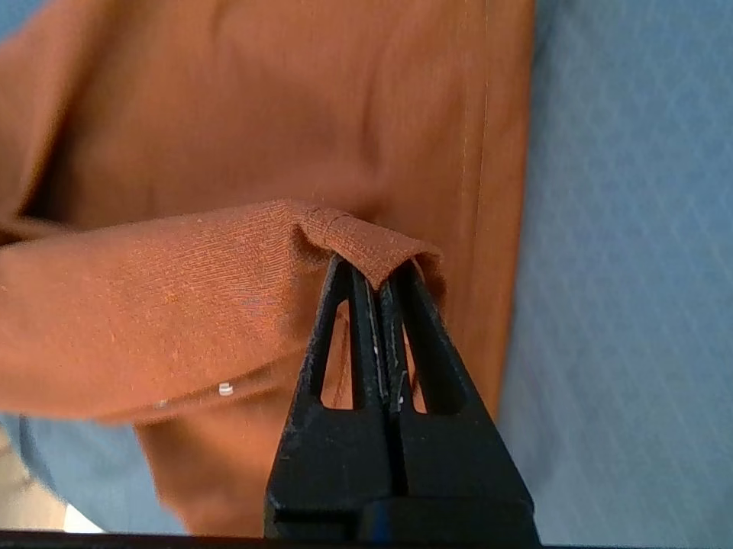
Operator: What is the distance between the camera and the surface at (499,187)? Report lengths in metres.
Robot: 0.156 m
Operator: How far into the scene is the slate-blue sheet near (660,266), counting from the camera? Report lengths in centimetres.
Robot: 15.6 cm
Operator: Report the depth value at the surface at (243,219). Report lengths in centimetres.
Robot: 14.2 cm
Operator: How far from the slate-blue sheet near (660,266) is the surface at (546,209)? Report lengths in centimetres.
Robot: 3.7 cm
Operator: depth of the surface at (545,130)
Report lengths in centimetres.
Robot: 16.2 cm
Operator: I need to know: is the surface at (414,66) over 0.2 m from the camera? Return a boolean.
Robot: false
